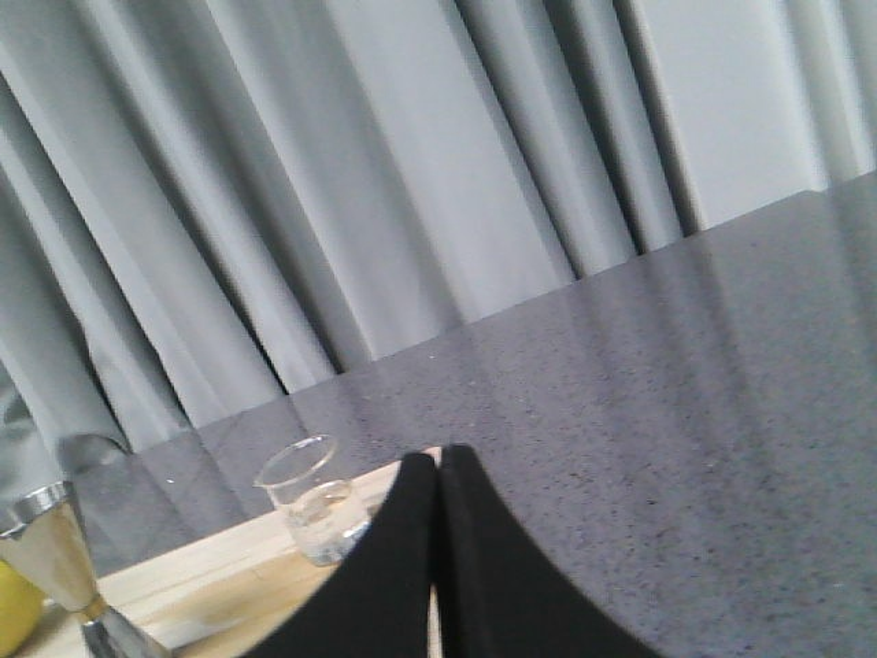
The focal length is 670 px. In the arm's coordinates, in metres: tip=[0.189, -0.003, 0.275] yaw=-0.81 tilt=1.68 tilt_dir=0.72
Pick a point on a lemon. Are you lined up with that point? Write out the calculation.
Lemon: pixel (19, 596)
Where the gripper would land, going straight down: below the image
Offset right in the image: about -0.343 m
Offset up in the image: about 0.272 m
Image right, in the arm's axes = (cos(yaw), sin(yaw)) = (cos(-0.81), sin(-0.81)) = (0.689, -0.724)
Image up, in the arm's axes = (-sin(yaw), cos(yaw)) = (0.724, 0.689)
Move = offset right * image right + offset up * image up = -0.343 * (0.689, -0.724) + 0.272 * (0.724, 0.689) = (-0.039, 0.436) m
Target = tip + move = (0.189, -0.003) + (-0.039, 0.436) = (0.150, 0.433) m
Distance to move = sqrt((-0.039)^2 + 0.436^2) = 0.438 m
Lined up (within 0.02 m)? 0.438 >= 0.02, so no
